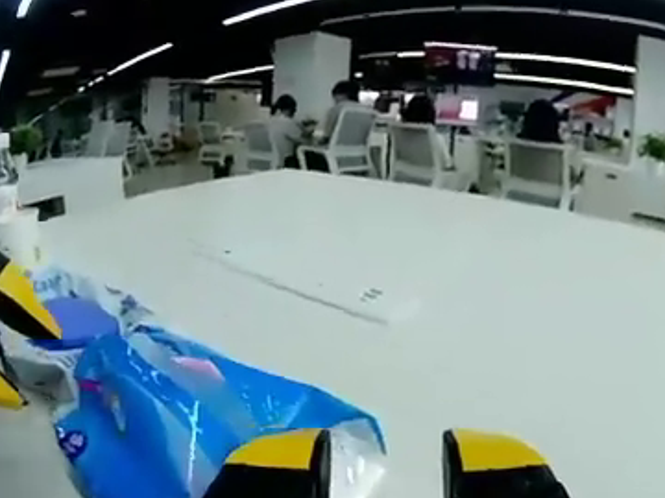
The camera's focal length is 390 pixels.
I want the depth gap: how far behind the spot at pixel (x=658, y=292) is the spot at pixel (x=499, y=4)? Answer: Approximately 3.33 meters.
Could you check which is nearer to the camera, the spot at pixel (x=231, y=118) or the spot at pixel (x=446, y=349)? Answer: The spot at pixel (x=446, y=349).
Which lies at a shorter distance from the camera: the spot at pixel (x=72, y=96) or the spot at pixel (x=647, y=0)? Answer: The spot at pixel (x=647, y=0).
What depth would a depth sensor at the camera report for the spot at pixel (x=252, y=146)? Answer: Approximately 3.69 meters.
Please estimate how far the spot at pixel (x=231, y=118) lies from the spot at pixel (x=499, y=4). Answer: Approximately 3.82 meters.
